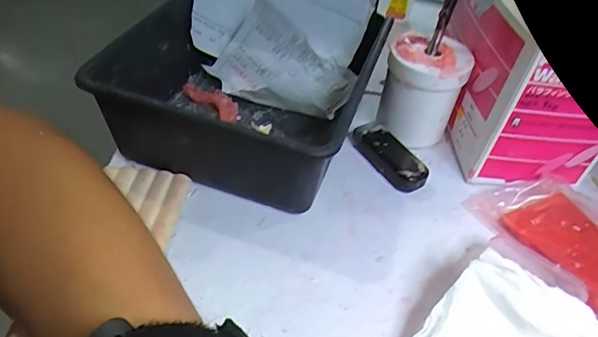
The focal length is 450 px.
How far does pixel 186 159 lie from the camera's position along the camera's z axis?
0.28m

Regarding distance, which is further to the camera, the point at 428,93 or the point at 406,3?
the point at 406,3

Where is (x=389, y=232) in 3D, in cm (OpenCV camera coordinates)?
(5.5, 3.9, 27.9)

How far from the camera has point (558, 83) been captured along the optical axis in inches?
10.21

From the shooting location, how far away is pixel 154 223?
0.838ft

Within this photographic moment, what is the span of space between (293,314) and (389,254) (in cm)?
7.0

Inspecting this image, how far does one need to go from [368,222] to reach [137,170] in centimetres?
15.0

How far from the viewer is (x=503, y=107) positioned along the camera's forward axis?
276mm

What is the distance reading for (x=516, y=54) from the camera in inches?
10.33

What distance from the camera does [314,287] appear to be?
0.24 metres

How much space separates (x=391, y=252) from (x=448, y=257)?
0.111 ft

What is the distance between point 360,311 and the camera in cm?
24.0

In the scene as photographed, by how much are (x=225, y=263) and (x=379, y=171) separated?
0.13 metres

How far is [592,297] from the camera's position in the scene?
9.54 inches

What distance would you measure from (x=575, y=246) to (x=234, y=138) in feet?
0.71

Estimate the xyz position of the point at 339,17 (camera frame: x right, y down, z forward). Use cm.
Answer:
(3.2, -11.9, 35.7)

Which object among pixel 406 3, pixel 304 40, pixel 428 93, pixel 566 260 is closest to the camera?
pixel 566 260

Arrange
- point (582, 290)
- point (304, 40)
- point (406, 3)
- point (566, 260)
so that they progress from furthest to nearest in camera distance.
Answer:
point (406, 3) > point (304, 40) > point (566, 260) > point (582, 290)

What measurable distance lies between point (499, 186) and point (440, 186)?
1.56 inches

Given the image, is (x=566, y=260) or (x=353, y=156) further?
(x=353, y=156)

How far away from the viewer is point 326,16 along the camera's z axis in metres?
0.35

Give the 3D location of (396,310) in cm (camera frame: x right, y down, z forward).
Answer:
(5.2, 7.6, 24.2)

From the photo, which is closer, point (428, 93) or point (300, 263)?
point (300, 263)
